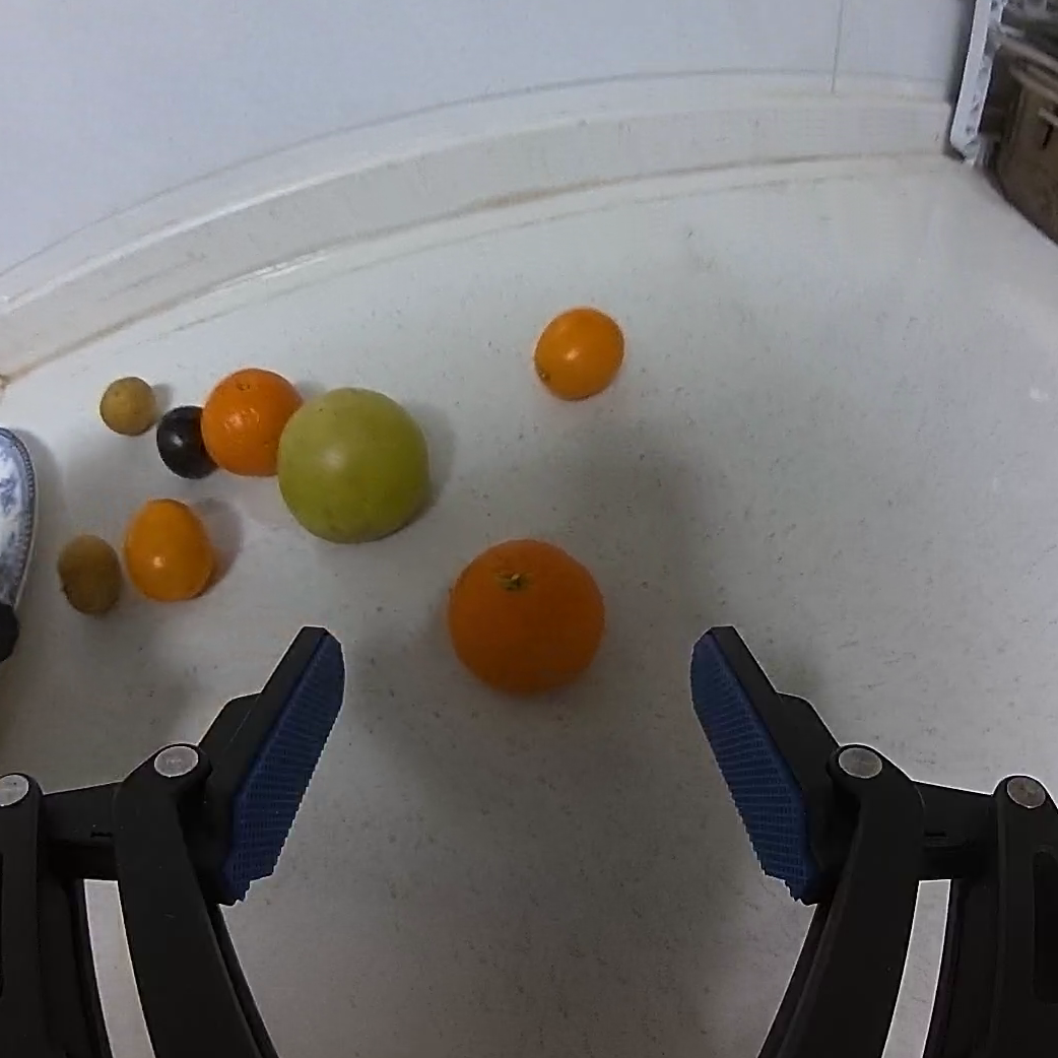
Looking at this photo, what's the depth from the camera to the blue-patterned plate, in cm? 22.1 centimetres
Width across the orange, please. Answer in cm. 4.0 centimetres
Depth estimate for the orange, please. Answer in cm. 14.7 centimetres
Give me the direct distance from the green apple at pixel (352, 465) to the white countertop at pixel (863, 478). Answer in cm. 17.2 centimetres
